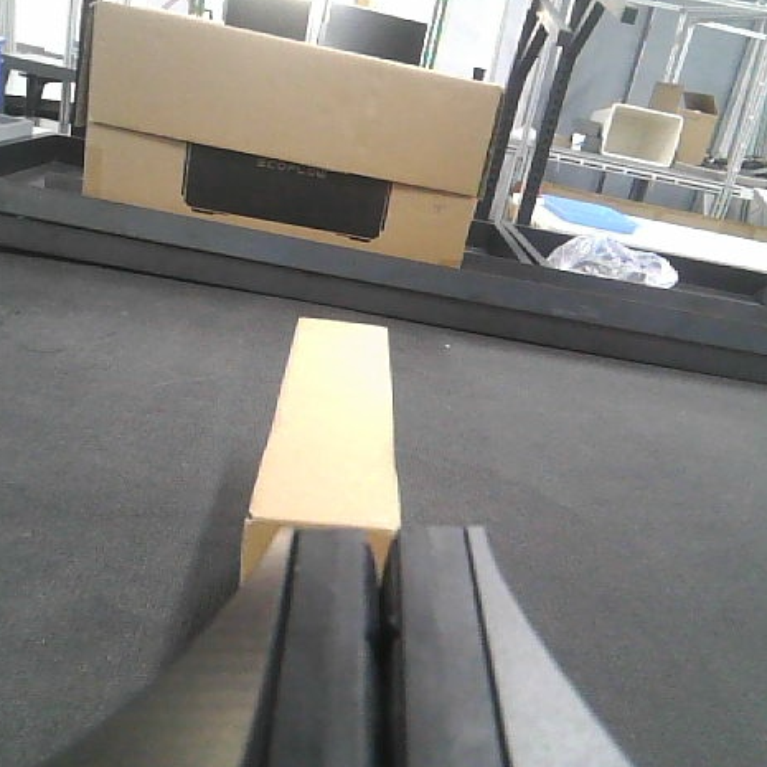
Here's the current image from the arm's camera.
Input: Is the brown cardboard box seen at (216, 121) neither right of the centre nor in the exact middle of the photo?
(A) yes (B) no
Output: A
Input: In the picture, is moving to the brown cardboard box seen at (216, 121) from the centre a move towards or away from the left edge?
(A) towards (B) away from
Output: A
